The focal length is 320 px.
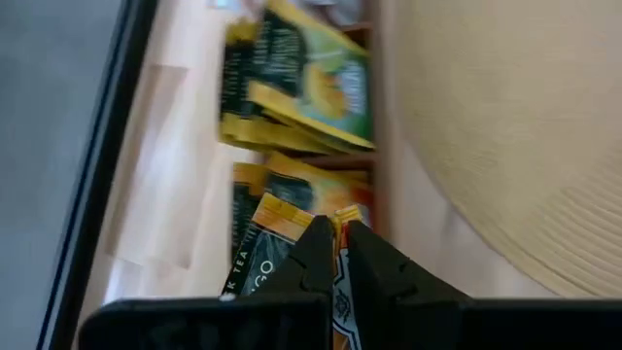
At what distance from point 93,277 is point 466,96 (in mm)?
332

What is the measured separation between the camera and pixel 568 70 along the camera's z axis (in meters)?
0.190

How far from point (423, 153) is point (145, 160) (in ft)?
0.742

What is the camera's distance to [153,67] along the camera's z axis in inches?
11.17

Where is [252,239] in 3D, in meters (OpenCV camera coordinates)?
(-0.030, 0.030, 0.152)

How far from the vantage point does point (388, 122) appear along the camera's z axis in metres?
0.218

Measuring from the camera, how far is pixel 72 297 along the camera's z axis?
27.0cm

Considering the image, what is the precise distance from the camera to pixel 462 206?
0.649 ft

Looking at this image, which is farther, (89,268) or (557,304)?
(89,268)

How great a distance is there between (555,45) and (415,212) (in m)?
0.135

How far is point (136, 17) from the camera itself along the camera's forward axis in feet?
0.918

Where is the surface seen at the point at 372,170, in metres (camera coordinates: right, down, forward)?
(0.033, -0.004, 0.177)

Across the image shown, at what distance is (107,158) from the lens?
0.275 metres

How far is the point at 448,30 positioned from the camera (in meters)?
0.212

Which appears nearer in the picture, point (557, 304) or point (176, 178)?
point (557, 304)

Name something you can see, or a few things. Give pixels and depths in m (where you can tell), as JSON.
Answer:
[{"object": "yellow-green sachet", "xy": [277, 228], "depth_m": 0.153}, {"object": "orange-edged sachet", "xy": [342, 291]}]

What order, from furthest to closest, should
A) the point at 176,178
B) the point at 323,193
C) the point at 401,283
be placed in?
the point at 176,178 → the point at 323,193 → the point at 401,283
